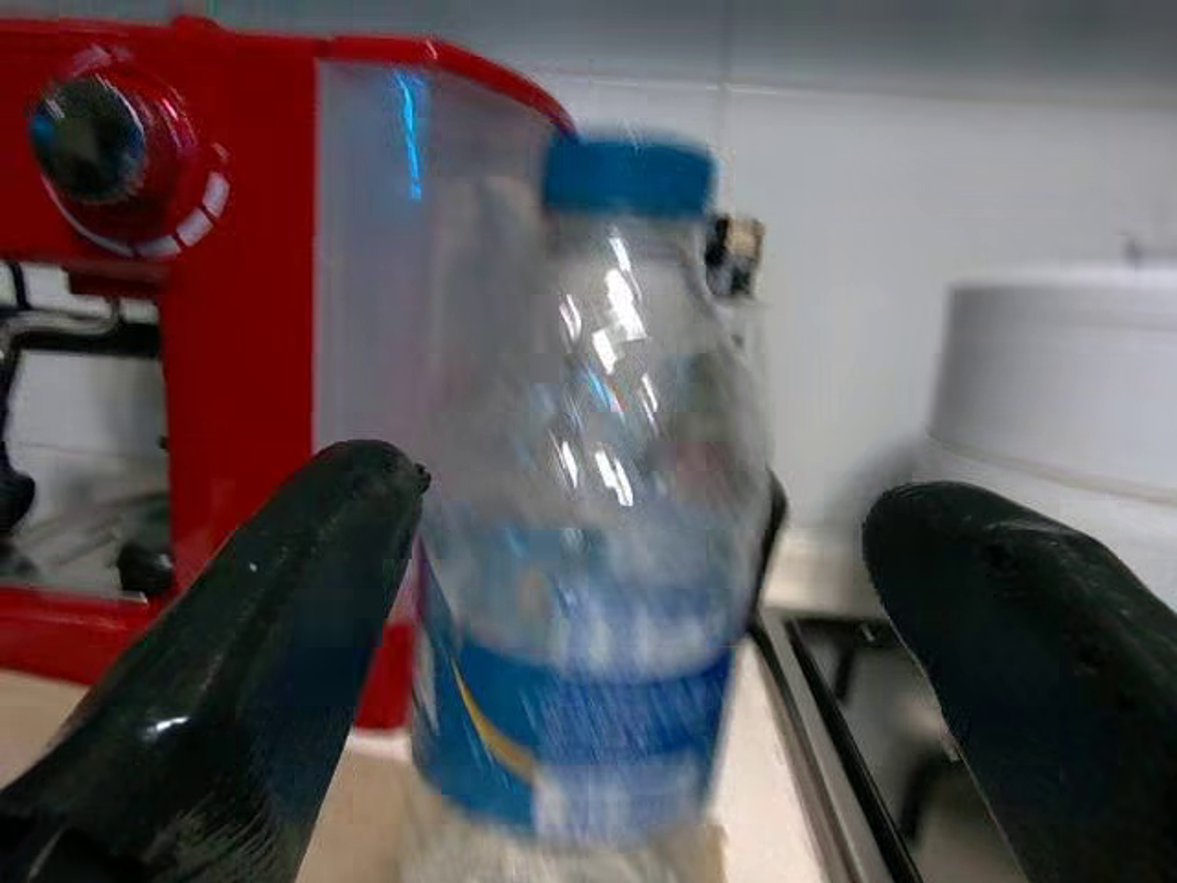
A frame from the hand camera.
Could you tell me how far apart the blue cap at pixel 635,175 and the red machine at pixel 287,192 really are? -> 7.4 in.
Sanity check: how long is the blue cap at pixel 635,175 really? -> 1.0 in.
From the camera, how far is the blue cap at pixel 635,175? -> 4.3 in.
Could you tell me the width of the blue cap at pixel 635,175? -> 0.4 in.
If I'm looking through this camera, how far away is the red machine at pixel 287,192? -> 10.1 in.
